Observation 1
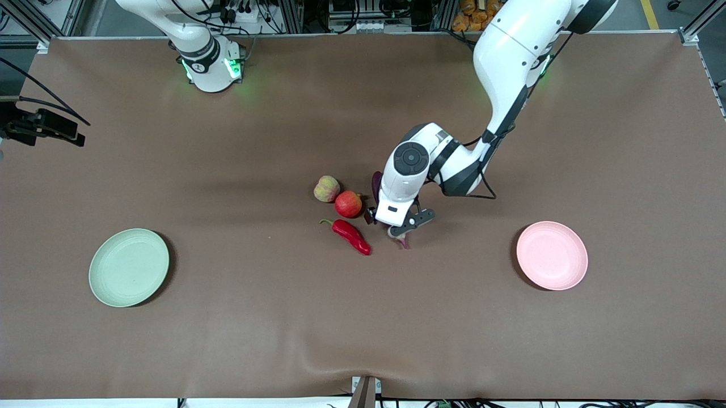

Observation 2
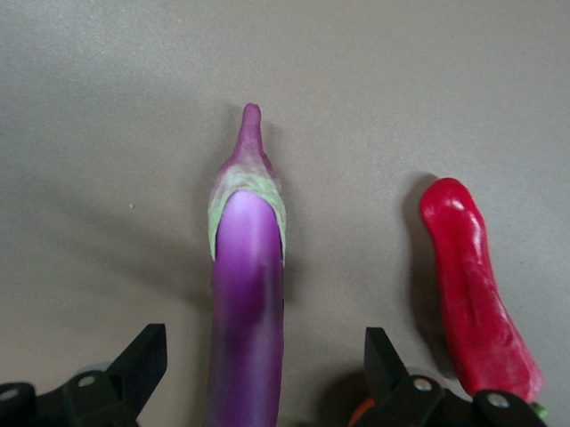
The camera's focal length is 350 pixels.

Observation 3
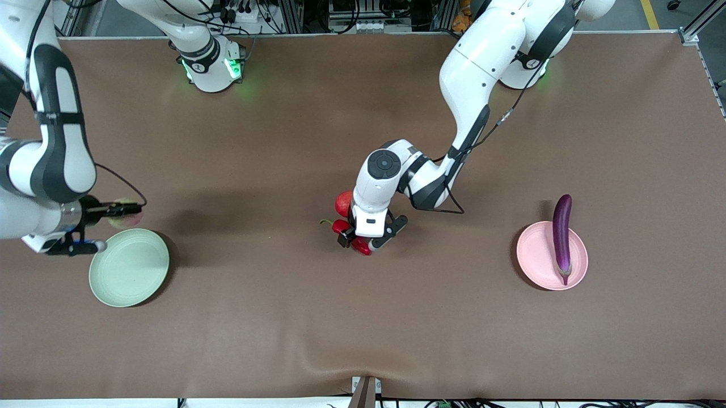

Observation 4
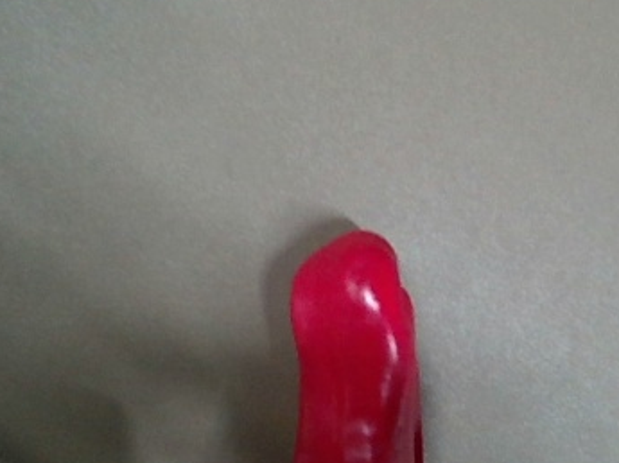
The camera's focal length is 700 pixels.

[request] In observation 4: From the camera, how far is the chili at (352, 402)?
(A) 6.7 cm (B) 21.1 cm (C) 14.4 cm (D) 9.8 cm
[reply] C
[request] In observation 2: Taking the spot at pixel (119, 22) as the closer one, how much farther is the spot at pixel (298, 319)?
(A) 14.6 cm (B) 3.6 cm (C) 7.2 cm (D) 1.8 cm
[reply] B
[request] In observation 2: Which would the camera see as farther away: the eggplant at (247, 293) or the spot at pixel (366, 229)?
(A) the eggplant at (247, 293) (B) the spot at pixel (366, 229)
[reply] B
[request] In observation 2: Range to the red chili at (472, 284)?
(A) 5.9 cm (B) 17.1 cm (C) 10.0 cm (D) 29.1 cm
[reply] B
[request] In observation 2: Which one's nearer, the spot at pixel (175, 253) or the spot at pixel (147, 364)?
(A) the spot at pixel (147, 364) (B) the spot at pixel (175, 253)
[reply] A
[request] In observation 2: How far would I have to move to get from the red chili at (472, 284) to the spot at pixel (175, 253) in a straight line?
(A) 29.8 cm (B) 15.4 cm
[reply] B
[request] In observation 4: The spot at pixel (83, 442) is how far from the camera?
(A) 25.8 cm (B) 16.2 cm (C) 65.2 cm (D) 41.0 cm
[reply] B
